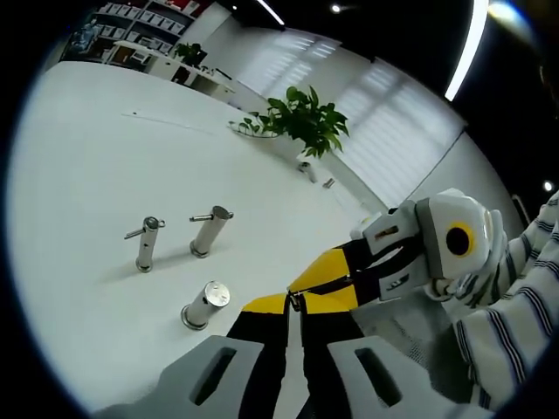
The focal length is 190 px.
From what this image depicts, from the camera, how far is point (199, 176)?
29.9 centimetres

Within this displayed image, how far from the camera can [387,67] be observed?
1857 millimetres

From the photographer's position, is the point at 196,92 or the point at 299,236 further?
the point at 196,92

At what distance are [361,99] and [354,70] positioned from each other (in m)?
0.58

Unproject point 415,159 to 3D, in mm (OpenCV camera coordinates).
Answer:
(1567, -691, 1904)

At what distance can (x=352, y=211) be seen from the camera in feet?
3.51

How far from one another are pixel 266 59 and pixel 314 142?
338.9cm

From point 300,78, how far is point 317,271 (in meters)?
3.27

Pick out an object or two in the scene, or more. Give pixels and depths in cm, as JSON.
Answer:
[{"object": "bare pin", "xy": [207, 304], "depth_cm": 10.4}]

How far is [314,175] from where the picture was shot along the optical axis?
0.90 metres

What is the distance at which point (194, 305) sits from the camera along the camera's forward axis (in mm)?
114

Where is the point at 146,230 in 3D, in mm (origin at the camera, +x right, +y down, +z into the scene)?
(-105, 12, 103)

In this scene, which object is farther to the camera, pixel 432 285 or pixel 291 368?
pixel 432 285

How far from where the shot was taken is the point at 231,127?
66.4cm

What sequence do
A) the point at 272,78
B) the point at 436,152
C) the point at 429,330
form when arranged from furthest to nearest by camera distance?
the point at 272,78, the point at 436,152, the point at 429,330

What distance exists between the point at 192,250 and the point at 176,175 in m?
0.15

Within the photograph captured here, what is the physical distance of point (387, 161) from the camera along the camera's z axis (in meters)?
2.07

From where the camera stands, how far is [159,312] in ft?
0.37
